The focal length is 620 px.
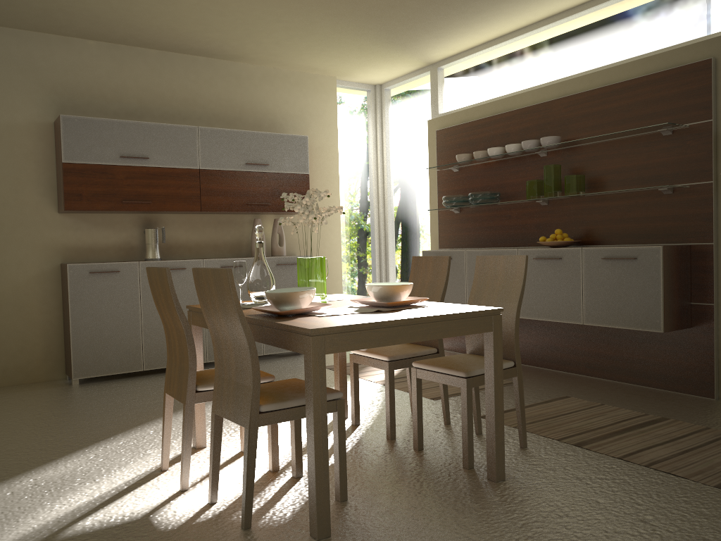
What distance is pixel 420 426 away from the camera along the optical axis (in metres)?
3.31

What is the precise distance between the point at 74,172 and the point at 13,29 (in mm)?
1321

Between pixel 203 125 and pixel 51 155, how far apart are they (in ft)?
4.65

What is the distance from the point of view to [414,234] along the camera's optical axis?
7001mm

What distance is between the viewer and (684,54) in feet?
14.0

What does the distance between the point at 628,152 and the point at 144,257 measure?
425cm

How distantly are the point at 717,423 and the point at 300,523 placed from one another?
2592mm

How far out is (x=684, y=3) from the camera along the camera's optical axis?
14.4 ft

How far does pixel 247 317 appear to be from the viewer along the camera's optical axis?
2751mm

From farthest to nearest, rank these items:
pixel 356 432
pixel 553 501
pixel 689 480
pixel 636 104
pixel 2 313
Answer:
pixel 2 313 > pixel 636 104 > pixel 356 432 > pixel 689 480 > pixel 553 501

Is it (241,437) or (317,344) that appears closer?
(317,344)

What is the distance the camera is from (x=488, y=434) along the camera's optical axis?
286cm

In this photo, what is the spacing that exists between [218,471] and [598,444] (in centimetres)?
197

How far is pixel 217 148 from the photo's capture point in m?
5.87

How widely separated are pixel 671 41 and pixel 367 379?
339 cm

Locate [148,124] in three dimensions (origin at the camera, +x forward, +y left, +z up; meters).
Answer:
(5.52, 1.87, 1.29)

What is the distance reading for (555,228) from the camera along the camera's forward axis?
17.0 ft

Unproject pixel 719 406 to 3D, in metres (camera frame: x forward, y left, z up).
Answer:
(4.01, -2.31, -0.87)

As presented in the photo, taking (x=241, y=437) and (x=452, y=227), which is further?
(x=452, y=227)

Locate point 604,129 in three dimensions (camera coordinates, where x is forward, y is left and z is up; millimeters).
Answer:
(4767, -1863, 1078)

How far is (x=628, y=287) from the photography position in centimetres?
428

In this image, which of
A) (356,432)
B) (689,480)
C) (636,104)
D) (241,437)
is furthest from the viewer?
(636,104)

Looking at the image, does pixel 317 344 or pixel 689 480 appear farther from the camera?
pixel 689 480
